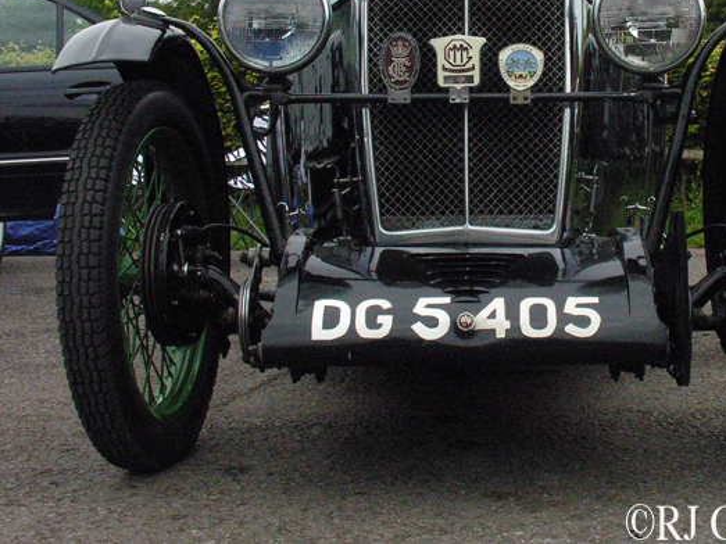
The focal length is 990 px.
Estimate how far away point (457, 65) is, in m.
2.801
